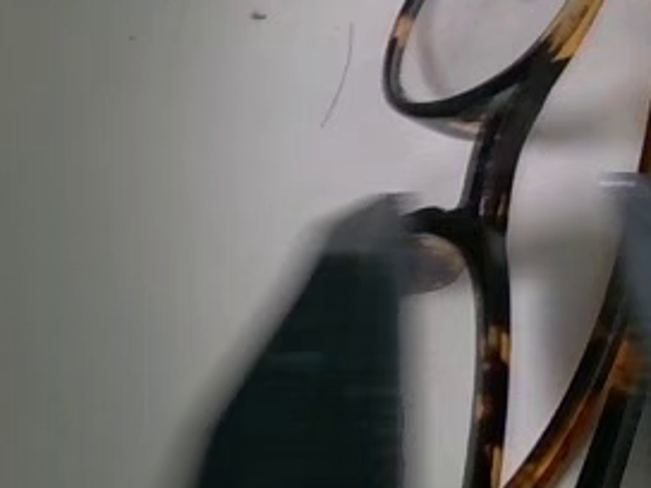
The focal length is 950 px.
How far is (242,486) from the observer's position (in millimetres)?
68

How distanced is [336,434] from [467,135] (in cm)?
7.5

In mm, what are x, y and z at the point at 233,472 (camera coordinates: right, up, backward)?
(-6, -16, -69)

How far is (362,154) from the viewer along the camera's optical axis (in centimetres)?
14.7

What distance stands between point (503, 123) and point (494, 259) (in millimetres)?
17

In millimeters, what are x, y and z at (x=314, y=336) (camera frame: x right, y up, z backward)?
(-1, -7, -76)

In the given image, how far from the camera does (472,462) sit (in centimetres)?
11.2

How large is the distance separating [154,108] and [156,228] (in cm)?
2.4

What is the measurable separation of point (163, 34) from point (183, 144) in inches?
1.00

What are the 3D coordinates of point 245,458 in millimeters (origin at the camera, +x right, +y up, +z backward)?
(-5, -15, -69)

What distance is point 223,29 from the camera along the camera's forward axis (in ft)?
0.560

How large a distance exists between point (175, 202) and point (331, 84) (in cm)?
3.2

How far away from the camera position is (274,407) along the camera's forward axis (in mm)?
72

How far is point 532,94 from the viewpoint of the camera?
113mm

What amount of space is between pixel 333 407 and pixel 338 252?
19mm

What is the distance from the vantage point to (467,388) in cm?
12.2

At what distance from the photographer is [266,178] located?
0.154 meters

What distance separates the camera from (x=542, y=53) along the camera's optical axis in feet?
0.372
